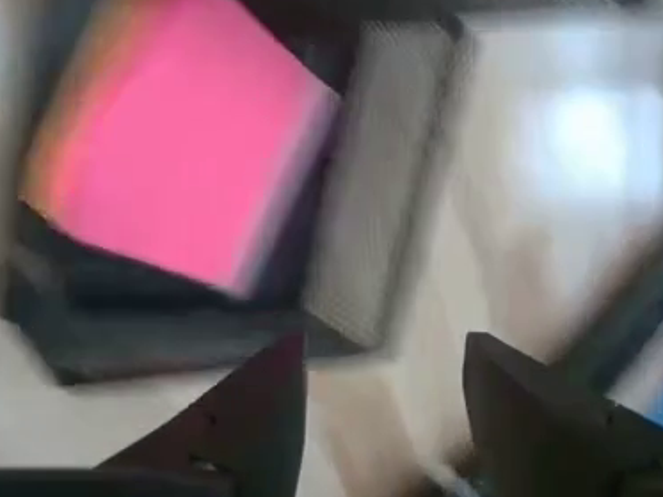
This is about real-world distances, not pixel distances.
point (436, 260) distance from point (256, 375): 19.9 centimetres
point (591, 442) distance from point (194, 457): 4.4 centimetres
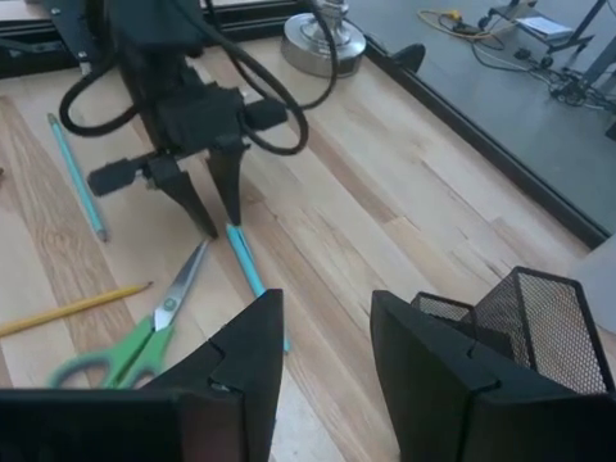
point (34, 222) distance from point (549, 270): 52.8 centimetres
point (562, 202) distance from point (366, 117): 26.7 centimetres
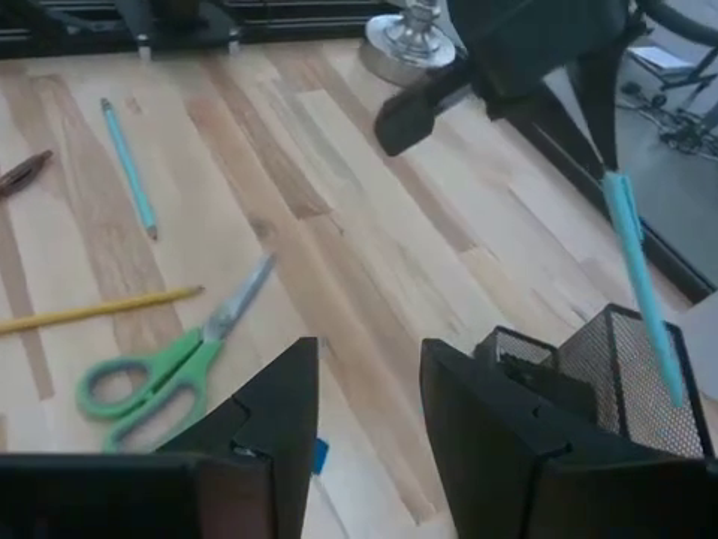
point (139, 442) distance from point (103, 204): 20.7 centimetres
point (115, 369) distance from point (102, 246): 10.9 centimetres
